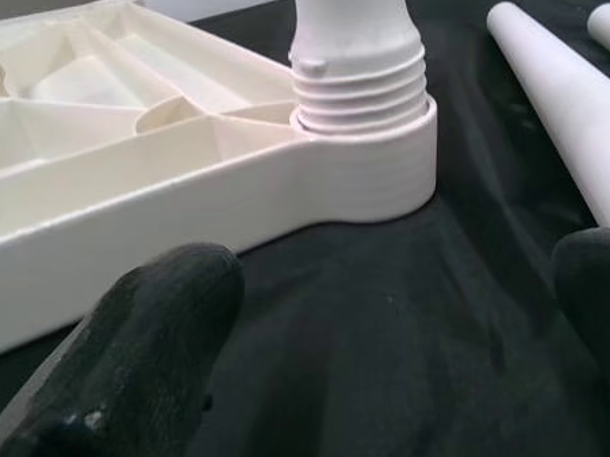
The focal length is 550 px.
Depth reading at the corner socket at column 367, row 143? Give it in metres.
0.168 m
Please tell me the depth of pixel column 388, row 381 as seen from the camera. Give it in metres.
0.127 m
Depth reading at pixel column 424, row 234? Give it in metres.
0.176 m
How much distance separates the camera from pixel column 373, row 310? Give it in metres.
0.149 m
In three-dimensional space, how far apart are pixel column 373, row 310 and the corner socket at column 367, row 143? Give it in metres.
0.052 m
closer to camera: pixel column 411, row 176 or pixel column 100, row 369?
pixel column 100, row 369
